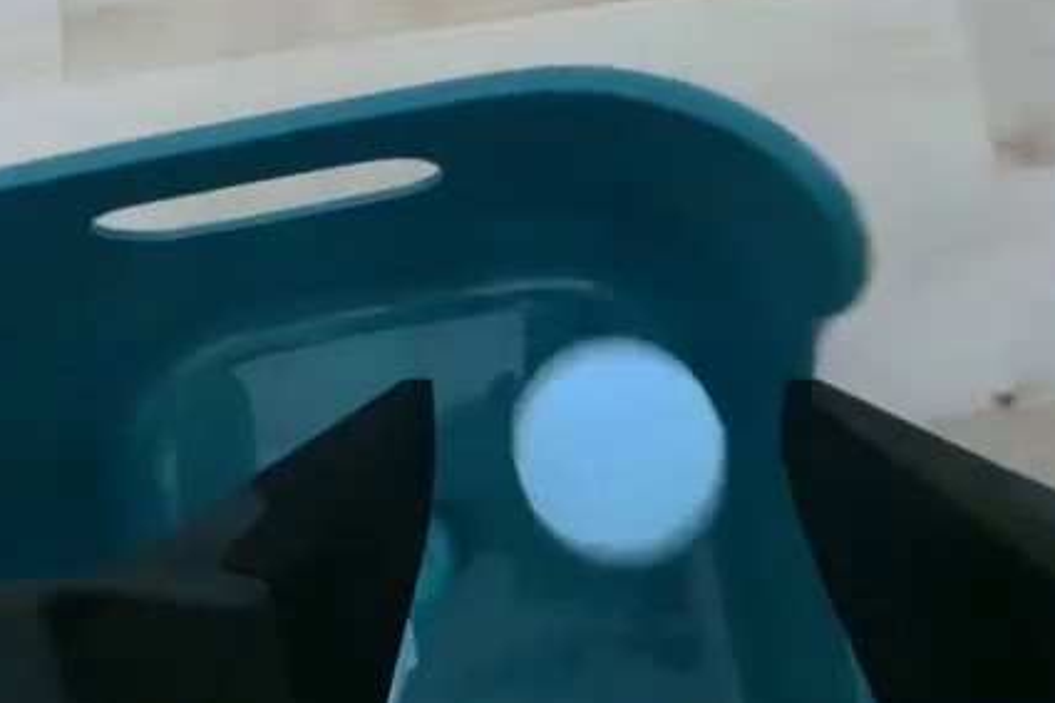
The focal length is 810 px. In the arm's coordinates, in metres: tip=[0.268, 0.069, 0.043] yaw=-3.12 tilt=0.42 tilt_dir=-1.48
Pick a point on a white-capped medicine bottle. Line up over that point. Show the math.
White-capped medicine bottle: at (614, 443)
Going straight down, the gripper lands at: (613, 418)
Gap right in the picture ≈ 0.000 m
Gap up in the picture ≈ -0.003 m
Picture right, in the arm's axes = (cos(yaw), sin(yaw)) = (cos(-3.12), sin(-3.12)) = (-1.000, -0.022)
Picture up, in the arm's axes = (-sin(yaw), cos(yaw)) = (0.022, -1.000)
Move = gap right × picture right + gap up × picture up = 0.000 × (-1.000, -0.022) + (-0.003) × (0.022, -1.000) = (0.000, 0.003) m
Goal = tip + move = (0.268, 0.069) + (0.000, 0.003) = (0.268, 0.072) m
Distance to move = √(0.000² + 0.003²) = 0.003 m
Lined up before the move (within 0.02 m)? 0.003 < 0.02, so yes
